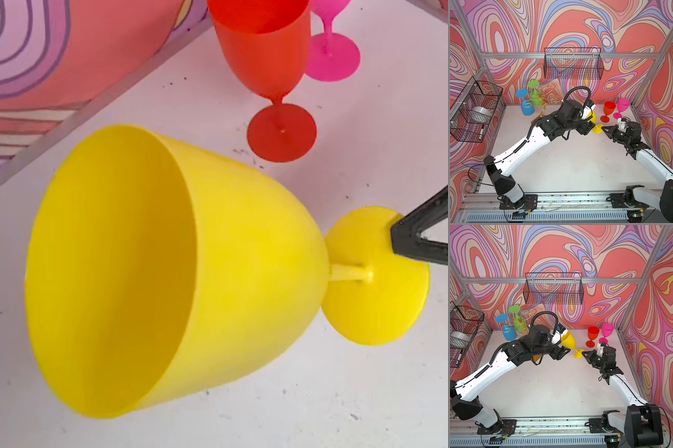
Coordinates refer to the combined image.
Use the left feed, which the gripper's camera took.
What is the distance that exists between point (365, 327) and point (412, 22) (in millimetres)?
470

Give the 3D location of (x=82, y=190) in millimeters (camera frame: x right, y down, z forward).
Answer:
(-46, -11, 205)

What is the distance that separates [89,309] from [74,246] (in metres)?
0.022

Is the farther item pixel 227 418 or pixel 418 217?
pixel 227 418

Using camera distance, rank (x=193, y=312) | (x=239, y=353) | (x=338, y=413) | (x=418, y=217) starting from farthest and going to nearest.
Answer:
(x=338, y=413), (x=418, y=217), (x=239, y=353), (x=193, y=312)

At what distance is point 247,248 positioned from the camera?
6.59 inches

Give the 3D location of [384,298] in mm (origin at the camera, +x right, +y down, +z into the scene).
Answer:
(89, 39, 277)

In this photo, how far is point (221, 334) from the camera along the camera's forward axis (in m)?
0.162

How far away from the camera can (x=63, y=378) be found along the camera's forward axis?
0.193m

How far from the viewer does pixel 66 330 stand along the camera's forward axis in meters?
0.207

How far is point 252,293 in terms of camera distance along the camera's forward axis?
0.168m

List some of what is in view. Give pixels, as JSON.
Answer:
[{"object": "yellow wine glass", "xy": [150, 269]}, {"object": "red glass", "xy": [262, 27]}]

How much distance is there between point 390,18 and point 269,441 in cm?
48.2

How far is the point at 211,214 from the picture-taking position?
16.1 cm

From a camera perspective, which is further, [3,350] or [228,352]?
[3,350]

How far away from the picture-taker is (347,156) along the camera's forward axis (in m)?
0.540

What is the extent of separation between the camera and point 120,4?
62.4 cm

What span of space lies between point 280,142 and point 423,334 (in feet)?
0.804
